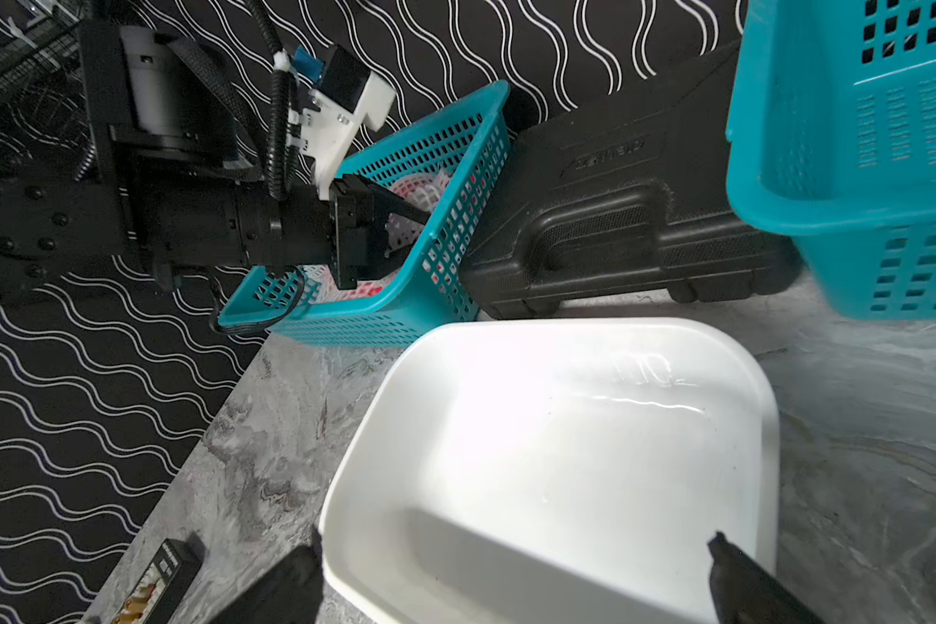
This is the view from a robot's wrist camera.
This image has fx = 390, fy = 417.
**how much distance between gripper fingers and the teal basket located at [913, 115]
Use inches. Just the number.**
14

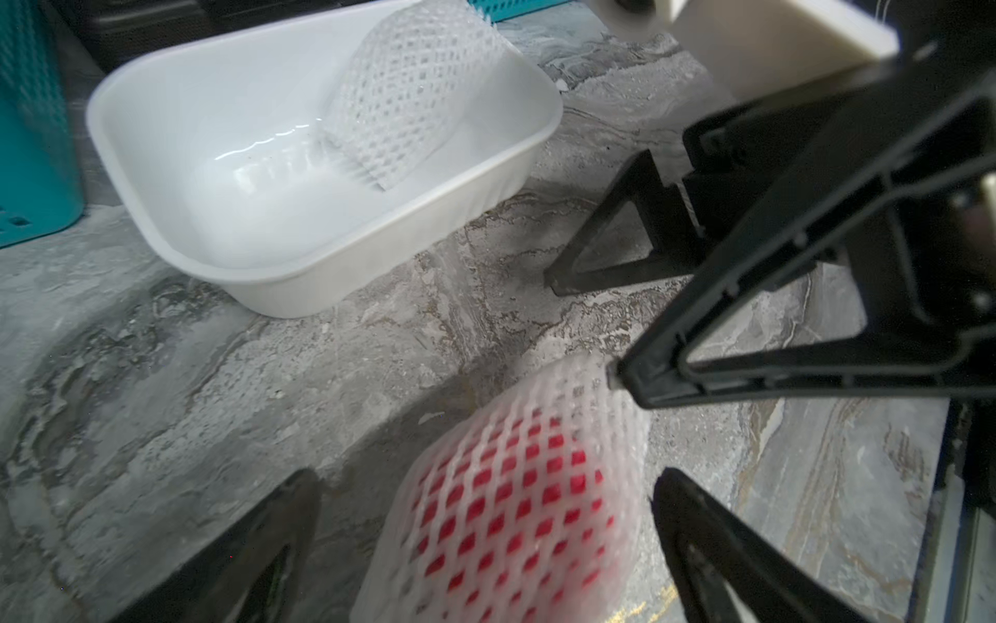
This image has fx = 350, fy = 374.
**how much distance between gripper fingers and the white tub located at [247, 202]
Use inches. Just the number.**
9

